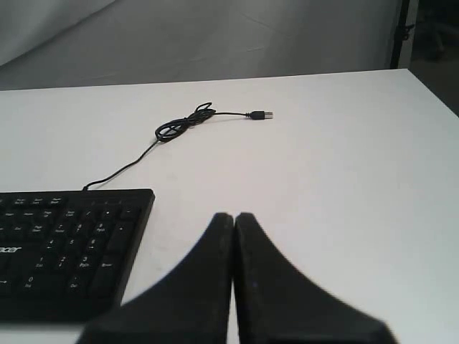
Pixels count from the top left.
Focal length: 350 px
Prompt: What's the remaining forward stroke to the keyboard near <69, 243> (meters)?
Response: About 0.156 m.

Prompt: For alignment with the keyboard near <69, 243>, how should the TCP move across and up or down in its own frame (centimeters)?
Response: Left by 13.4 cm, then down by 9.8 cm.

